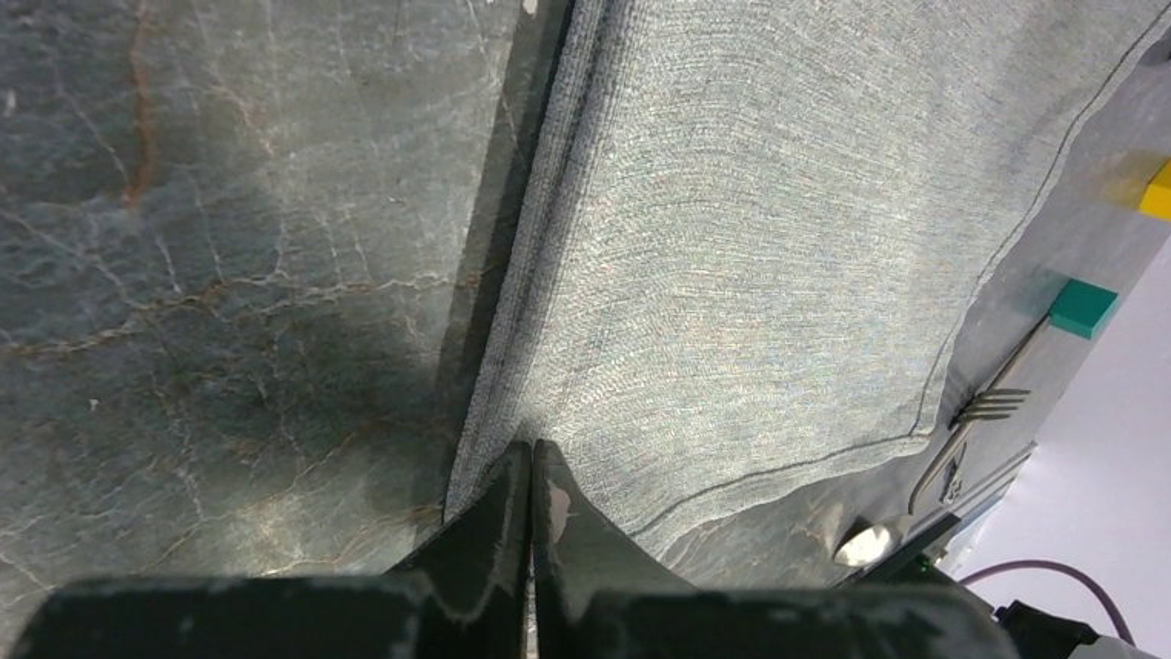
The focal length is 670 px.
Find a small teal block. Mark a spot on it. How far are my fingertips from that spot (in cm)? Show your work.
Where the fingertips would meet: at (528, 454), depth ≈ 14.9 cm
Small teal block: at (1085, 303), depth ≈ 40.7 cm
Forward = object depth - fingertip depth = 40.7 - 14.9 = 25.8 cm
Right of the fingertips ≈ 34.1 cm
Down from the fingertips ≈ -6.0 cm
Total distance = √(forward² + right² + down²) = √(25.8² + 34.1² + (-6.0)²) = 43.2 cm
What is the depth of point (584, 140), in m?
0.114
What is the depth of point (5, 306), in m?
0.078
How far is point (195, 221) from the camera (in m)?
0.086
